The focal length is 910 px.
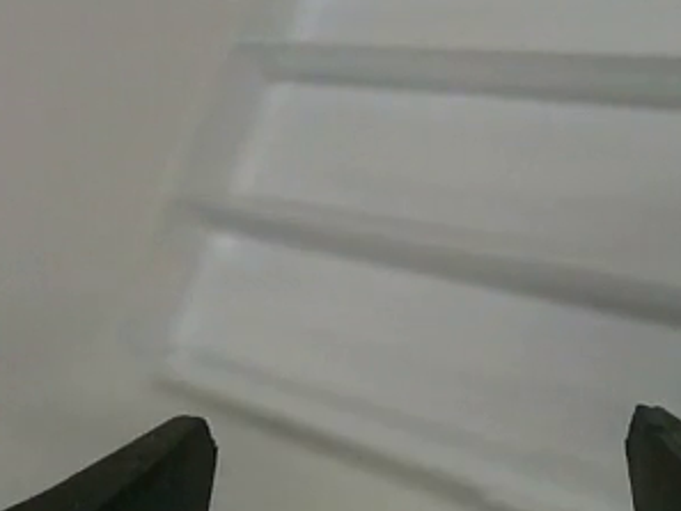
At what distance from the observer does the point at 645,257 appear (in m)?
0.32

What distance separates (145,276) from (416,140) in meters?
0.16

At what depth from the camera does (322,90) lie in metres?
0.44

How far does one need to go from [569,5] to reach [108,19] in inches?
12.19

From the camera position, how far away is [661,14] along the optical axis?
0.35 meters

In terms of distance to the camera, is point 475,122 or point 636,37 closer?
point 636,37

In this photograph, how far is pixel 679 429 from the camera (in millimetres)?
125

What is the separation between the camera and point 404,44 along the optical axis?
421 mm

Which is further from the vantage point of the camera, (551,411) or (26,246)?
(26,246)

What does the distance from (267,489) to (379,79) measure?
0.19 metres

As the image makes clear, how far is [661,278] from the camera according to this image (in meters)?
0.31

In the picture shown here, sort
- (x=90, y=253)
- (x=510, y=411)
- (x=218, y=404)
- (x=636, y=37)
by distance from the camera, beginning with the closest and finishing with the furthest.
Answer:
(x=510, y=411), (x=636, y=37), (x=218, y=404), (x=90, y=253)

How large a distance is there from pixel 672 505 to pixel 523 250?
0.23 meters

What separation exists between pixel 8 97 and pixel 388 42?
0.30 m

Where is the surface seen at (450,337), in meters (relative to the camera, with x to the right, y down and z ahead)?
(0.043, 0.033, 0.353)

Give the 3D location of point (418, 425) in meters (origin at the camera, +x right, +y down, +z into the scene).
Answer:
(0.031, 0.066, 0.349)

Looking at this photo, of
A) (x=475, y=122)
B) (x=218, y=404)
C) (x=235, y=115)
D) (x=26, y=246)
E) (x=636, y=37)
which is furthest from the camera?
(x=26, y=246)

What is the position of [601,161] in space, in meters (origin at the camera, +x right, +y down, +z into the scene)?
(0.100, -0.036, 0.340)

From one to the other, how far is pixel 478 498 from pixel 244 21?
291 mm

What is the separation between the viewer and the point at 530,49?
1.239 feet

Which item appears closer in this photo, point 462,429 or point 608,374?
point 608,374

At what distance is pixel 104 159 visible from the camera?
528 millimetres

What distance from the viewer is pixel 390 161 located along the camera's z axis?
1.318ft
